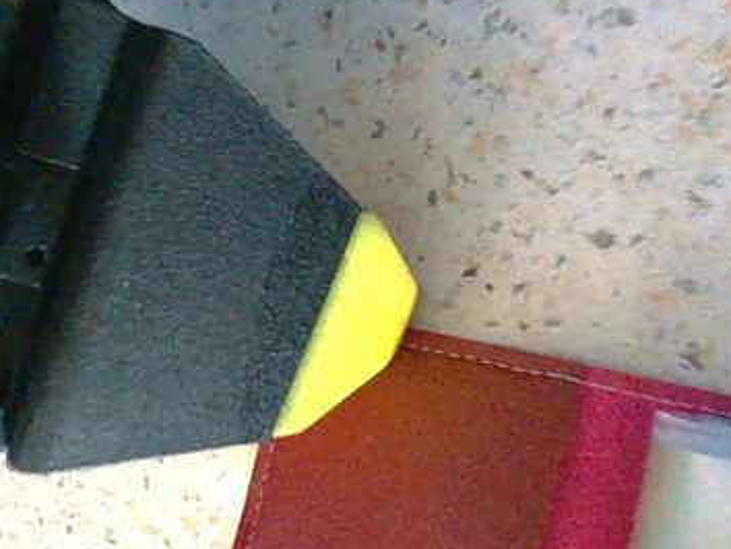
Tell me: the point at (244, 184) or the point at (548, 7), which is nearer the camera?
(A) the point at (244, 184) (B) the point at (548, 7)
-> A
Report the depth value at the point at (248, 450).
(A) 16.4 centimeters (B) 102.3 centimeters (C) 55.6 centimeters (D) 30.2 centimeters
-> A
Which would the camera see as farther away: the point at (331, 81) or the point at (273, 256)?
(A) the point at (331, 81) (B) the point at (273, 256)
-> A
